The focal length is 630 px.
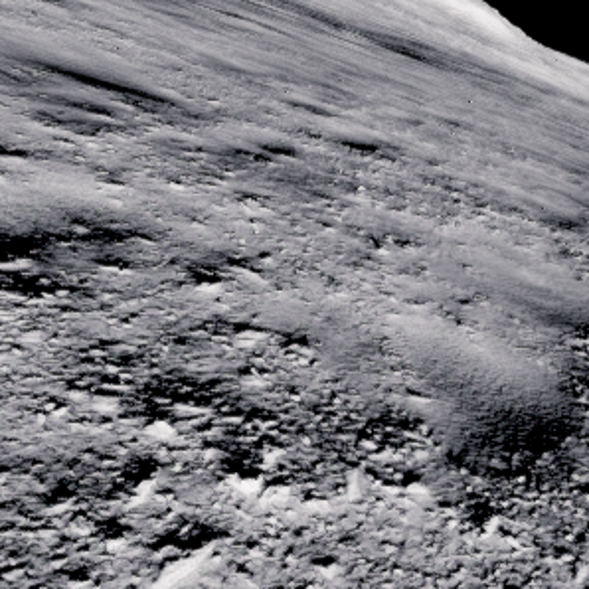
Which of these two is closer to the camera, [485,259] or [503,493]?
[503,493]

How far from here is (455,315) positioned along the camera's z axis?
332cm

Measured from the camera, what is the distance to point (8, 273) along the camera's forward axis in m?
2.47

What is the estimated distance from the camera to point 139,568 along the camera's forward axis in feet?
5.43

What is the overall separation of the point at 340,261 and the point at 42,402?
1.79m

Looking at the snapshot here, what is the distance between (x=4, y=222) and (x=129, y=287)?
1.97ft

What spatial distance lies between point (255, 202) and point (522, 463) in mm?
2124

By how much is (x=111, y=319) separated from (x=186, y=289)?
0.39m

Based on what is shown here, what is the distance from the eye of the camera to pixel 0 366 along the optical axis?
81.6 inches

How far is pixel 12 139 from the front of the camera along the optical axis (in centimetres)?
350

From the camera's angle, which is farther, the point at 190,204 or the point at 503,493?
the point at 190,204

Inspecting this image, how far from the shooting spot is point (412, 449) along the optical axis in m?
2.28

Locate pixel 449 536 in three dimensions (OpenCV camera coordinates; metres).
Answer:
(0.47, 0.70, 1.99)

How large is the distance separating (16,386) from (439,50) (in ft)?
112

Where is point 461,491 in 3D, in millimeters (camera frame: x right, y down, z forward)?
(560, 628, 2176)

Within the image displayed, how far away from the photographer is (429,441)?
2.35 metres

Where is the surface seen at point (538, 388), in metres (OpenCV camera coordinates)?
(1.13, 0.43, 2.92)

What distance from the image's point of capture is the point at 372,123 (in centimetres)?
718

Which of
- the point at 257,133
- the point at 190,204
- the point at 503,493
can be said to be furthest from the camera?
the point at 257,133

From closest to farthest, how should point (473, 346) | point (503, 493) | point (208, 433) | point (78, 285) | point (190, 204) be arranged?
point (208, 433)
point (503, 493)
point (78, 285)
point (473, 346)
point (190, 204)

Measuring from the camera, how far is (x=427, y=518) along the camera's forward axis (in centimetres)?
203

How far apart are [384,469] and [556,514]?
2.05 feet

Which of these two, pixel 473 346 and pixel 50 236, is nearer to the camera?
pixel 50 236
